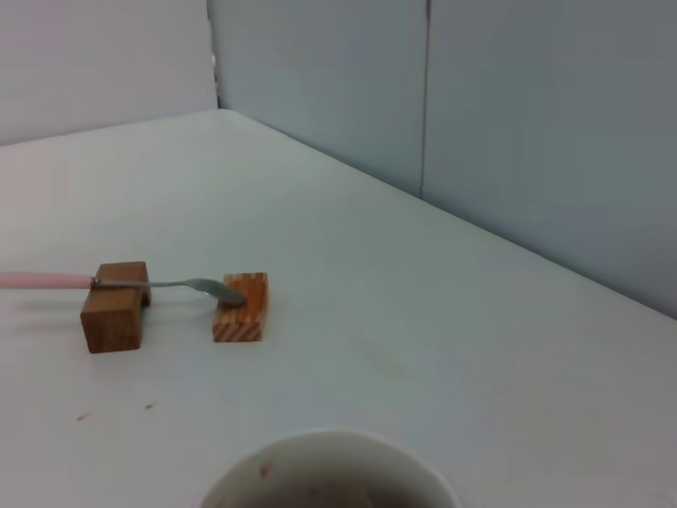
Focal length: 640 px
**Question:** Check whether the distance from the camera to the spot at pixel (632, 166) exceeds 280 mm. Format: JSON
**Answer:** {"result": true}

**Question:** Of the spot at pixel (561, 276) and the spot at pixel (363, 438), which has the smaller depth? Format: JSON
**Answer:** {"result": "spot at pixel (363, 438)"}

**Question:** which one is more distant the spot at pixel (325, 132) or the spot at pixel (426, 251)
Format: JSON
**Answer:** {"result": "spot at pixel (325, 132)"}

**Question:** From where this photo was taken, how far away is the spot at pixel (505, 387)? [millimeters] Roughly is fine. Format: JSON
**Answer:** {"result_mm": 359}

